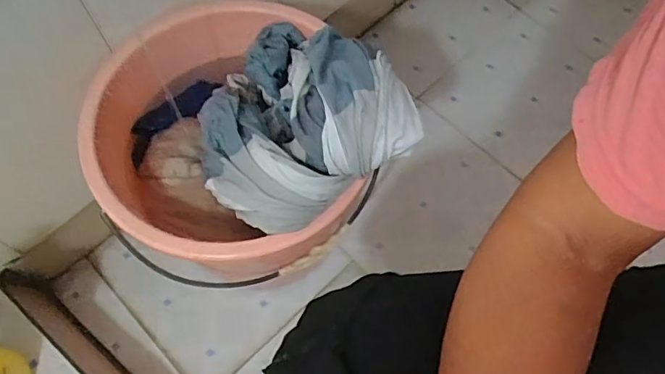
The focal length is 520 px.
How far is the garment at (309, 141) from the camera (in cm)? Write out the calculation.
Edge pixels: (205, 186), (385, 57)
True size ≈ 22.5 cm
Size in the image = sqrt((385 - 205)^2 + (186 - 57)^2) = 221 px
Distance = focal length * true size / size in the image = 520 * 22.5 / 221 = 52.9 cm
